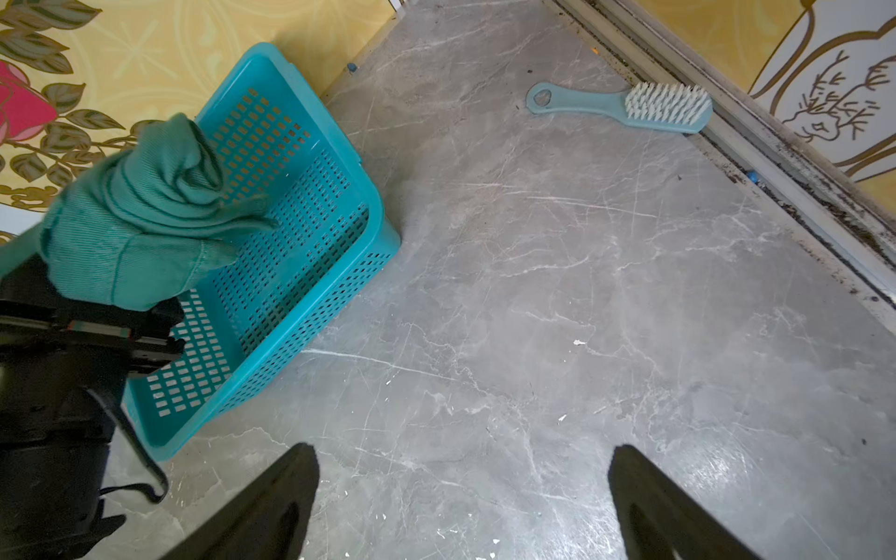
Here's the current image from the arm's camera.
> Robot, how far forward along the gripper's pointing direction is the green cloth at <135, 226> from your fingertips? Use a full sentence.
Depth-wise, along the approach, the green cloth at <135, 226> lies in front of the fingers by 143 millimetres.
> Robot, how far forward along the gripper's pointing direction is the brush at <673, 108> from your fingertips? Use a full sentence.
Depth-wise, along the approach, the brush at <673, 108> lies in front of the fingers by 248 millimetres.
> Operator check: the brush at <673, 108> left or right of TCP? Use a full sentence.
From the hand's current position, the brush at <673, 108> is to the right.
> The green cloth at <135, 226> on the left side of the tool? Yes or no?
yes
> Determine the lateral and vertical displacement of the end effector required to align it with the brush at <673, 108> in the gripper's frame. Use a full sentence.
Aligning the claw with the brush at <673, 108> in the gripper frame takes 191 millimetres to the right and 92 millimetres up.
